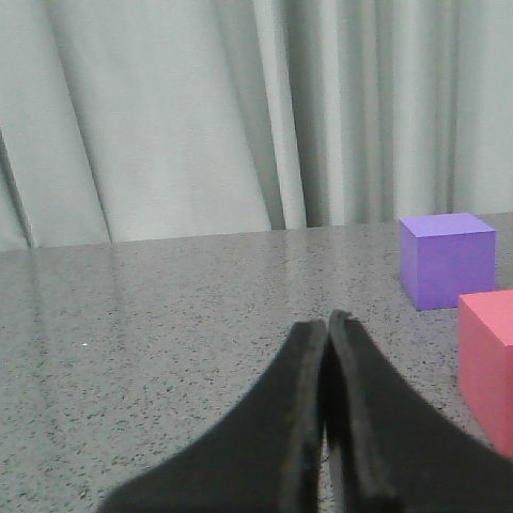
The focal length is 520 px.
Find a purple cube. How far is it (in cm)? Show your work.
Location: (448, 261)
Opposite edges: (400, 262), (495, 259)
Size in the image = √((495 − 400)² + (262 − 259)²) = 95 px
Real size ≈ 7.7 cm
Depth = focal length × real size / size in the image = 520 × 7.7 / 95 = 42.1 cm
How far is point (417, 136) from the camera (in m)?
0.648
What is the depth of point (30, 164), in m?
0.616
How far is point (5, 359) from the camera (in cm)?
37.5
